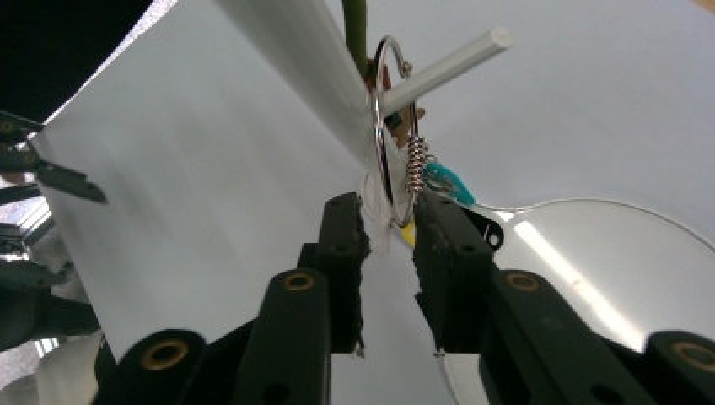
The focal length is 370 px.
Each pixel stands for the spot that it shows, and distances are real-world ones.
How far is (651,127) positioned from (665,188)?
0.040 meters

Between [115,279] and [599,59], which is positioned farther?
[115,279]

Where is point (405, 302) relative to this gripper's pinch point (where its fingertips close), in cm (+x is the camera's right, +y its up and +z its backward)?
(2.5, -6.3, -14.1)

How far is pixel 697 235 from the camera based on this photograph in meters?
0.206

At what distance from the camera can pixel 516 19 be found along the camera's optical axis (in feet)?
0.880

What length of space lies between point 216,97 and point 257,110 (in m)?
0.047

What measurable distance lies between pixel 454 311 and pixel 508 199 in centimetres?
18.9

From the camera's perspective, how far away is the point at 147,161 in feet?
1.128

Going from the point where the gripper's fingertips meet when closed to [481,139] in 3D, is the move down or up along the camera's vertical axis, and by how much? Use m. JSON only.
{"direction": "up", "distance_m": 0.051}

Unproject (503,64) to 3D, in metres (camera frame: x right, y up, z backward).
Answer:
(0.106, 0.099, -0.265)

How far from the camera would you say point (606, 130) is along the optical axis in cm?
23.7

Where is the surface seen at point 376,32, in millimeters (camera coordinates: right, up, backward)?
(16, 139, -300)

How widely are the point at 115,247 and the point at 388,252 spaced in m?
0.256

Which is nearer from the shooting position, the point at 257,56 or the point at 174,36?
the point at 257,56

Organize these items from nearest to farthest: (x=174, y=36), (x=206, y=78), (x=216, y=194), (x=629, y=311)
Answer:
(x=629, y=311), (x=216, y=194), (x=206, y=78), (x=174, y=36)

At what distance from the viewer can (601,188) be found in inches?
9.09

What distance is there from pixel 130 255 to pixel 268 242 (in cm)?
14.0

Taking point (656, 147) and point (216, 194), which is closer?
point (656, 147)

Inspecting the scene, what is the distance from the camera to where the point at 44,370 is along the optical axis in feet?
1.414

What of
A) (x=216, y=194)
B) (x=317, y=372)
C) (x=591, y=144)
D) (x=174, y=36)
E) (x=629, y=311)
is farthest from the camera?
(x=174, y=36)

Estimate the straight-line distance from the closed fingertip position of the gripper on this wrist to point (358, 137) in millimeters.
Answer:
39

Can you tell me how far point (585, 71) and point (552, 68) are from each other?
0.069ft

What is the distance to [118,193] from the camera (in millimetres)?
347

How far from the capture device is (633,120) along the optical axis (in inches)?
9.19

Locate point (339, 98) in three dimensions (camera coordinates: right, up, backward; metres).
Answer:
(-0.006, 0.034, -0.121)

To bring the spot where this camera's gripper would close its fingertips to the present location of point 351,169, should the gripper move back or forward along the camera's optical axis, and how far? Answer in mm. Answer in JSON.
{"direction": "forward", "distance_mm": 171}

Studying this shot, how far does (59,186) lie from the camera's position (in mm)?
230
